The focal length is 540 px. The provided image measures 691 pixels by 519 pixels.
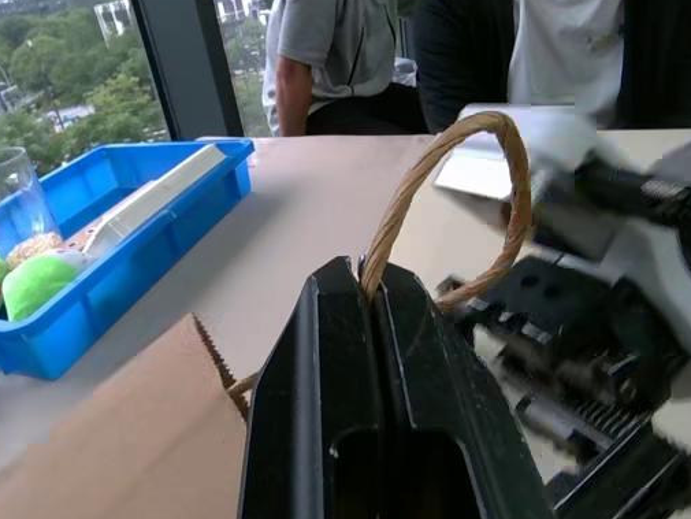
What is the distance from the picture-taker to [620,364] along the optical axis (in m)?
0.153

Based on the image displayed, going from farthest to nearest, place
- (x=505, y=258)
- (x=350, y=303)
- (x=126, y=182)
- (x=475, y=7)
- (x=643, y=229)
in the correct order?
(x=475, y=7) → (x=126, y=182) → (x=643, y=229) → (x=505, y=258) → (x=350, y=303)

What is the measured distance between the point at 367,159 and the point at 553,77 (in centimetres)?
41.3

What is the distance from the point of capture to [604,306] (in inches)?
6.15

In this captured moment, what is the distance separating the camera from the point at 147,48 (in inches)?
46.45

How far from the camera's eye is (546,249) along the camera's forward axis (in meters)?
0.178

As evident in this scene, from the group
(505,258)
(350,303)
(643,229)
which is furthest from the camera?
(643,229)

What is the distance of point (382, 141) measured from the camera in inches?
29.21

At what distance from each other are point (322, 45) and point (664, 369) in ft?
3.613

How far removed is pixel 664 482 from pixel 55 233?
50.8 cm

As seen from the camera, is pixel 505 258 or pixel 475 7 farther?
pixel 475 7

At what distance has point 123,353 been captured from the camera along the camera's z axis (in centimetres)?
40.0

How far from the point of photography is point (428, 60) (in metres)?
0.901

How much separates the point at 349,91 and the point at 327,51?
11.2 cm

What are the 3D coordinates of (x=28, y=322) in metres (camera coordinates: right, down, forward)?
(-0.216, 0.043, 0.354)

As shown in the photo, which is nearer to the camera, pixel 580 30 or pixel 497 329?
pixel 497 329

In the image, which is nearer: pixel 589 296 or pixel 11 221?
pixel 589 296

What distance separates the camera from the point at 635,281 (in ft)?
0.516

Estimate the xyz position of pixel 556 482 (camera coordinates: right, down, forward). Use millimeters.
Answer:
(53, 56, 138)

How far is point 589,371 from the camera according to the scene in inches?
6.11

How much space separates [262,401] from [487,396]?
27 mm

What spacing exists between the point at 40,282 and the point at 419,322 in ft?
1.347

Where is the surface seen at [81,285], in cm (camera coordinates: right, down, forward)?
(-19.5, 1.9, 38.8)
